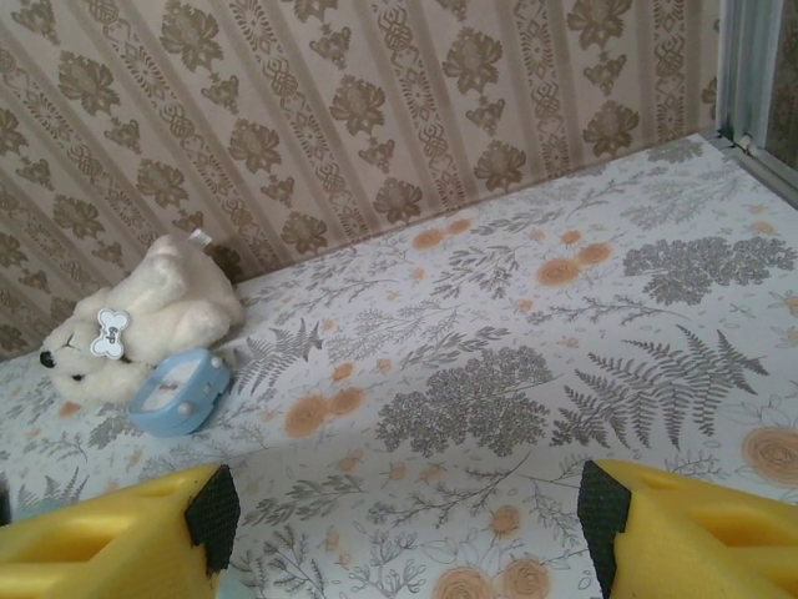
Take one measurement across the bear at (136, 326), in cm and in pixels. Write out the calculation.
True size ≈ 22.6 cm
Opposite edges: (55, 385), (219, 267)
Size in the image = √((219 − 55)² + (385 − 267)²) = 202 px
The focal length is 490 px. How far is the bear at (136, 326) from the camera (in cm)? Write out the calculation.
Distance from the camera = focal length × true size / size in the image = 490 × 22.6 / 202 = 54.8 cm
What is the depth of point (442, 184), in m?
0.649
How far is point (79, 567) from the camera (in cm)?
5.8
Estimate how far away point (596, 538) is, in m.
0.088
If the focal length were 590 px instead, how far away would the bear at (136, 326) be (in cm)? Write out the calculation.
Distance from the camera = focal length × true size / size in the image = 590 × 22.6 / 202 = 66.0 cm
